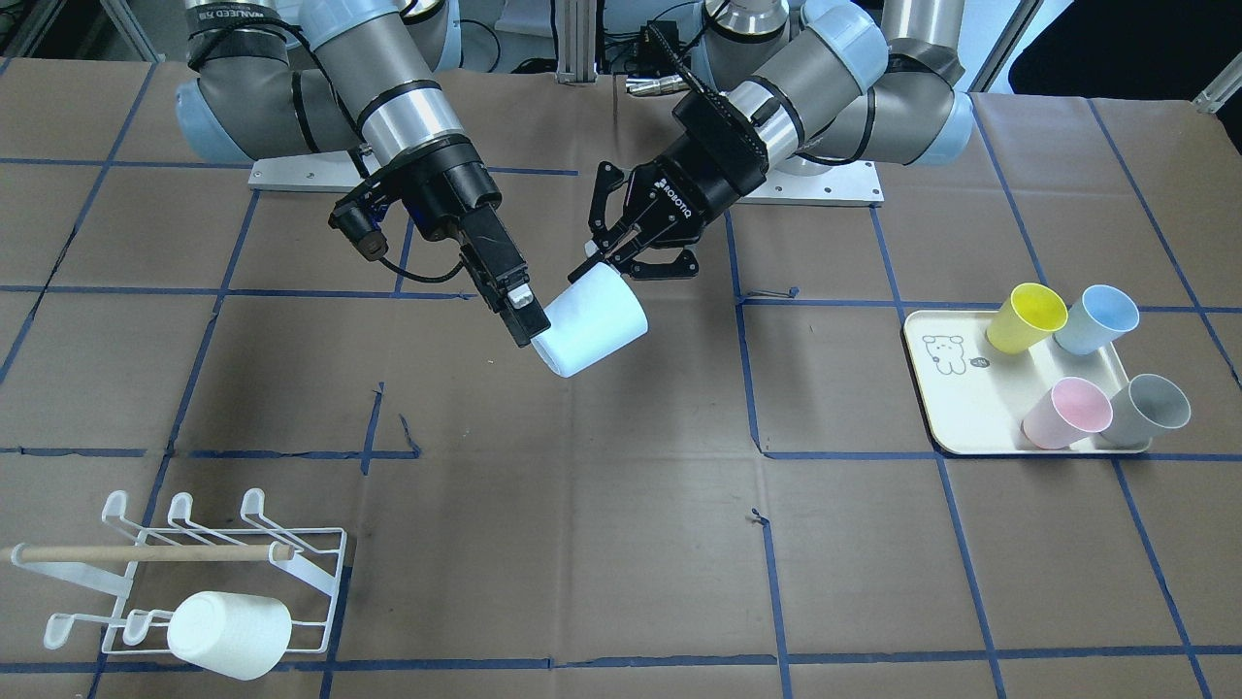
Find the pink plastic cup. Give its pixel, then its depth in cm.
(1074, 411), 87.6 cm
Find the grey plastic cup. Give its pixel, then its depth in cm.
(1152, 403), 87.6 cm
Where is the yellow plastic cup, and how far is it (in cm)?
(1034, 313), 93.8 cm
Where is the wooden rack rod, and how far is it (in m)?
(270, 550), 0.608 m
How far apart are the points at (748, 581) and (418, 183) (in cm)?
56.6
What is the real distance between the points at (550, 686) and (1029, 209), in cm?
101.6
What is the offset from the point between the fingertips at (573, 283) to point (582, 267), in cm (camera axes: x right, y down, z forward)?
0.8, -1.3, -1.1
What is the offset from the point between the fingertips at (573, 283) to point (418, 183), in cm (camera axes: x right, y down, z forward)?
-11.9, -7.4, -6.0
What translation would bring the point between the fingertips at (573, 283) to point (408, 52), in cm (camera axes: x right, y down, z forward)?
-12.9, -17.9, -5.4
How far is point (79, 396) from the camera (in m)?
0.865
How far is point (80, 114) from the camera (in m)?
1.103
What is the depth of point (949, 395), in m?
0.919
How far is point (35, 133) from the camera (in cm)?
109.0
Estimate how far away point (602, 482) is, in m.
0.837
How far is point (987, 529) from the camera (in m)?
0.833
